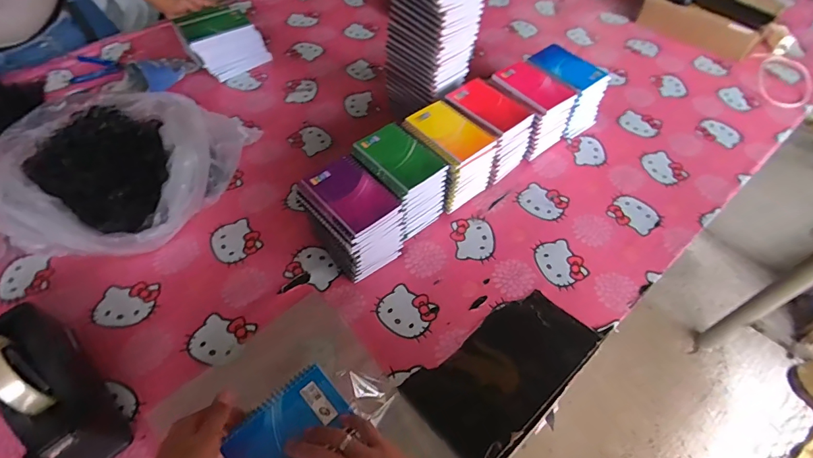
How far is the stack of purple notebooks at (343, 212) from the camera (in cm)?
64.5
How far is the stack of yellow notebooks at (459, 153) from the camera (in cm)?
73.4
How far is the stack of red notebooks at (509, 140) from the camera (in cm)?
77.7
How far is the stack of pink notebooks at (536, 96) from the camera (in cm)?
80.9
